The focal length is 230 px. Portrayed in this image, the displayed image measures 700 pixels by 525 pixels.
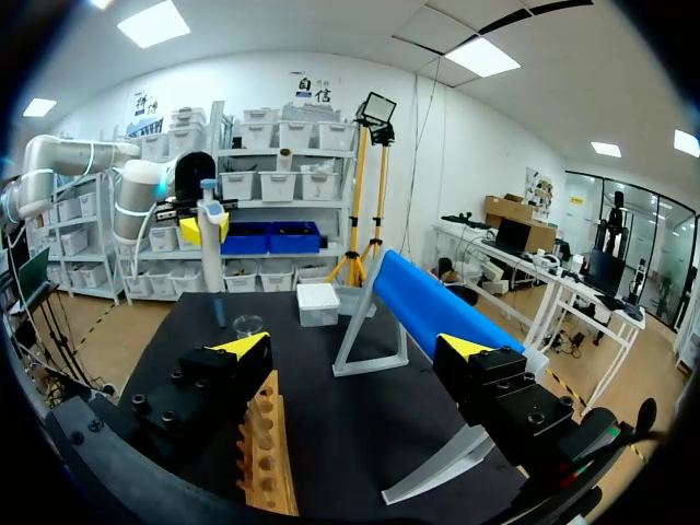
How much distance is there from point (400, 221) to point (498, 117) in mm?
2417

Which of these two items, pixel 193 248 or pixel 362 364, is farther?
pixel 193 248

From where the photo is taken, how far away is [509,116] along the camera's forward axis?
8.485 ft

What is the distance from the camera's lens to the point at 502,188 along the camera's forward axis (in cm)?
297.1

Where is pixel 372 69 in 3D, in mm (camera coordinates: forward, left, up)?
(1966, -197, 2104)

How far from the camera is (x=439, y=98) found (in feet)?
7.48

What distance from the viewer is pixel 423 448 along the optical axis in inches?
10.22

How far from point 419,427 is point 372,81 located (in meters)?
2.82

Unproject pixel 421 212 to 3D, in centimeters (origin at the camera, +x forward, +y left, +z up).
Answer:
(269.4, -81.0, 53.0)

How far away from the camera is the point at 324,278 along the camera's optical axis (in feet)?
7.20

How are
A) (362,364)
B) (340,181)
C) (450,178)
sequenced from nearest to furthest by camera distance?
(362,364)
(340,181)
(450,178)

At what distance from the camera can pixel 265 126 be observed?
1.56 metres

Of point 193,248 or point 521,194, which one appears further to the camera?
point 521,194

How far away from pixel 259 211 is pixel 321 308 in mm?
1945

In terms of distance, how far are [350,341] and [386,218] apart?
7.427 ft

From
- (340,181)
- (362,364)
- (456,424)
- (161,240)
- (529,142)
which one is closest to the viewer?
(456,424)

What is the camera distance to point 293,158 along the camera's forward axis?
5.963ft

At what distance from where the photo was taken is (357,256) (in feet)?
6.22

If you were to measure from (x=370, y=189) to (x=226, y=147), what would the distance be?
152.9 centimetres

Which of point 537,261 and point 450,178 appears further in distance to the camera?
point 450,178

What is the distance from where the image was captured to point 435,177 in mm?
2601

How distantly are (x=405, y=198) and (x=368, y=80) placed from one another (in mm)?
1456

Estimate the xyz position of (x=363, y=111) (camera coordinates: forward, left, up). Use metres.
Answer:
(1.432, -0.063, 1.050)
